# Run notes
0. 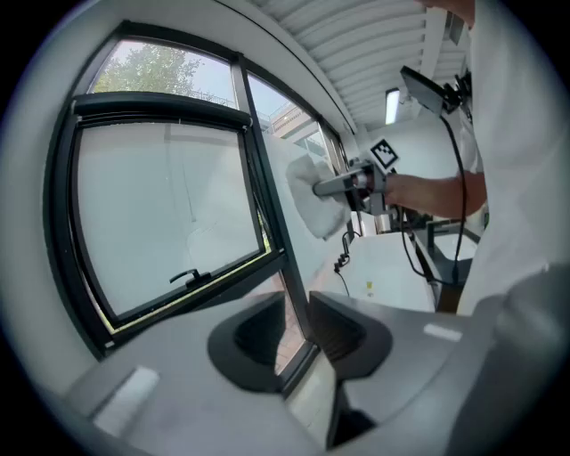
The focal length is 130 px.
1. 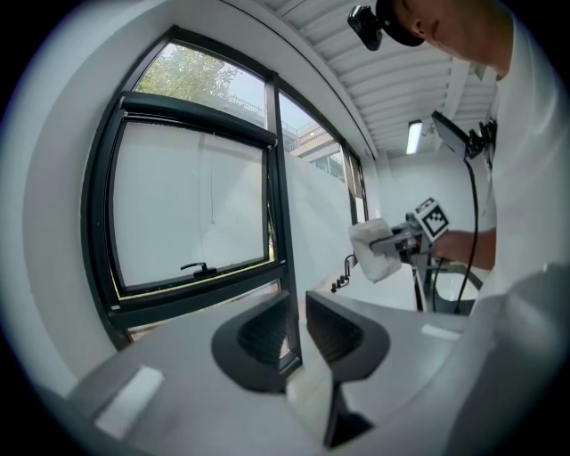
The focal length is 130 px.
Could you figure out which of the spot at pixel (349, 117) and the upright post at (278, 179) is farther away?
The spot at pixel (349, 117).
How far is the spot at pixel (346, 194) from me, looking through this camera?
About 1830 millimetres.
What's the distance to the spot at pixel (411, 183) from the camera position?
About 2256 millimetres.
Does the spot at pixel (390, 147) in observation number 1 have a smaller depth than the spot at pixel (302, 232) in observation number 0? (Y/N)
N.
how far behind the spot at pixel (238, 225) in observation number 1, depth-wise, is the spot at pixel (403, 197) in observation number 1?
About 1665 millimetres.
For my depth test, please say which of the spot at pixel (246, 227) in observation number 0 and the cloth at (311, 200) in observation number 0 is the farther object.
The spot at pixel (246, 227) in observation number 0.
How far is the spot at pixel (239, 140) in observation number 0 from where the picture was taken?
About 638 millimetres.
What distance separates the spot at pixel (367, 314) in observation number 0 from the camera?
About 61 millimetres.
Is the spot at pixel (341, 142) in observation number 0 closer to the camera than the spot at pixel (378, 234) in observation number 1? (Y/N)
N.
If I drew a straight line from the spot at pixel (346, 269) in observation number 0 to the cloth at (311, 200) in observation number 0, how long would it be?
About 1051 millimetres.
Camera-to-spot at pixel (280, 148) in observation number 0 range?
About 932 millimetres.
